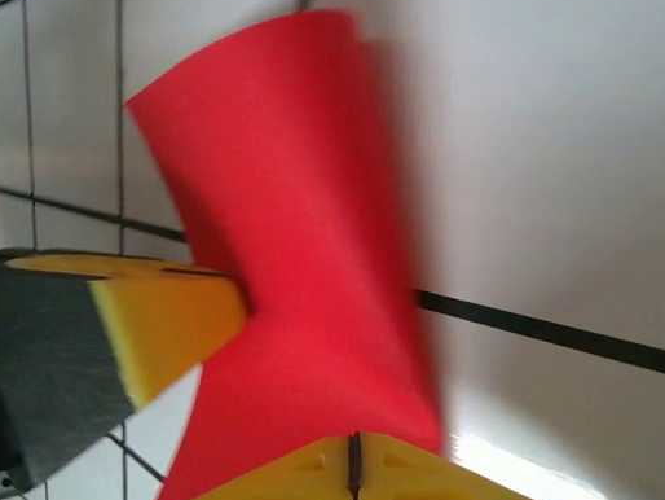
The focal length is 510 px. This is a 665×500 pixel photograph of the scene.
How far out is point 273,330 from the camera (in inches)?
5.61

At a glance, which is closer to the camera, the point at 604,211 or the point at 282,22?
the point at 604,211

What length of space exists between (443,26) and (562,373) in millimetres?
73

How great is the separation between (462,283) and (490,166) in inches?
0.96

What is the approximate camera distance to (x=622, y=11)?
84 millimetres

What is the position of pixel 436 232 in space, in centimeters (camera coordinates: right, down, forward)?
(2.2, -0.4, 11.0)

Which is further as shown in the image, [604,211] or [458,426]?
[458,426]

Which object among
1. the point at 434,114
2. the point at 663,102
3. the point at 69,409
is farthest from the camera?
the point at 69,409

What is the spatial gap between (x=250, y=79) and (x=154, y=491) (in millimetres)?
175

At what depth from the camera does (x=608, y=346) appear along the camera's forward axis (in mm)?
88

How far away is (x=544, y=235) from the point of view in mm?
94

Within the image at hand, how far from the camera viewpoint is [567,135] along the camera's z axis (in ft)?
0.30

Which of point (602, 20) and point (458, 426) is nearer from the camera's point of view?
point (602, 20)

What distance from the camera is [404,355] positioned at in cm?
11.2

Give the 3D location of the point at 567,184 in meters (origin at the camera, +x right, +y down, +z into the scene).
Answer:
(0.042, -0.012, 0.091)

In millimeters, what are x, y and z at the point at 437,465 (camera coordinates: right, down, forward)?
(16, 33, 75)

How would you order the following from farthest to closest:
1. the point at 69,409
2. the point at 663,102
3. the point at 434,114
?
the point at 69,409 > the point at 434,114 > the point at 663,102

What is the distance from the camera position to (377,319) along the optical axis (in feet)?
0.37

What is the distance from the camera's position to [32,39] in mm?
256

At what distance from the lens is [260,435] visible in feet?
0.49

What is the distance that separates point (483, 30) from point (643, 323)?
62mm

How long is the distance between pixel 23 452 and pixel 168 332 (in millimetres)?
49

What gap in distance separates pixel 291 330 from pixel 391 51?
7.3 cm
